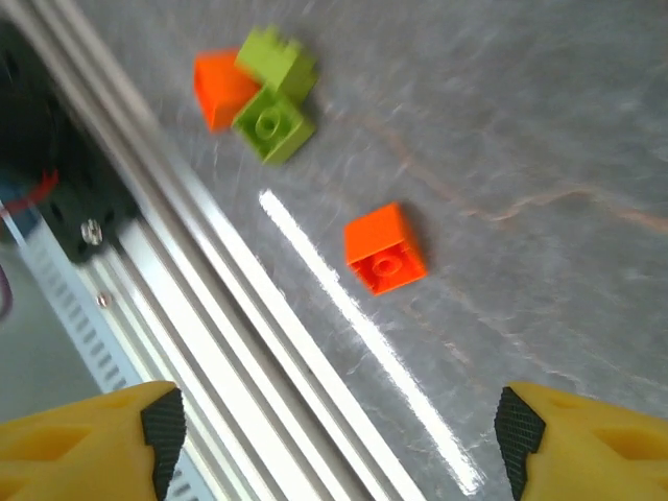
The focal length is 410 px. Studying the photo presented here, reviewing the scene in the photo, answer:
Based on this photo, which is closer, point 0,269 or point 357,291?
point 357,291

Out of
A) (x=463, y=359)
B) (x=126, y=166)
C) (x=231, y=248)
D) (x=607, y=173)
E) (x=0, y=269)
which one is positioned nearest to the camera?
(x=607, y=173)

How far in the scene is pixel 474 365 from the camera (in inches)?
8.54

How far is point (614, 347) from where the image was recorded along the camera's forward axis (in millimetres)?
195

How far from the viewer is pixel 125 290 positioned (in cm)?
29.4

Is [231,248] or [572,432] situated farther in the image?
[231,248]

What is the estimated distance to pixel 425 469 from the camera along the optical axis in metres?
0.230

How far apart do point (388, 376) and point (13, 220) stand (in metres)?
0.324

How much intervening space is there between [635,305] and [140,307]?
11.79 inches

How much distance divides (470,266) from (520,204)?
4.0cm

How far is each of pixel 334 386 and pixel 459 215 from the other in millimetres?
125

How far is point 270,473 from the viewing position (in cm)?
26.5

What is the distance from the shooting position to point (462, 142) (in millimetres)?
211

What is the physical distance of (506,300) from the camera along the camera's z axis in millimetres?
209

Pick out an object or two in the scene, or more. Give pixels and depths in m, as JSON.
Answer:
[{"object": "orange brick", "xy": [384, 247], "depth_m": 0.197}]

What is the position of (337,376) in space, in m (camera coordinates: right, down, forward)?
(0.000, 0.077, 0.245)

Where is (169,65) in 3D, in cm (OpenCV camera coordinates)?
(-11.2, -12.1, 26.8)

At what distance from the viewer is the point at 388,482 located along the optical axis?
239 mm
